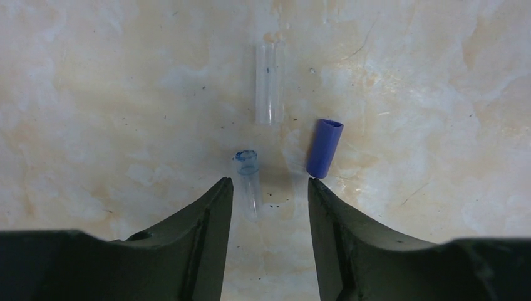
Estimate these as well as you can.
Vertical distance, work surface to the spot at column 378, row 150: 0.0 cm.
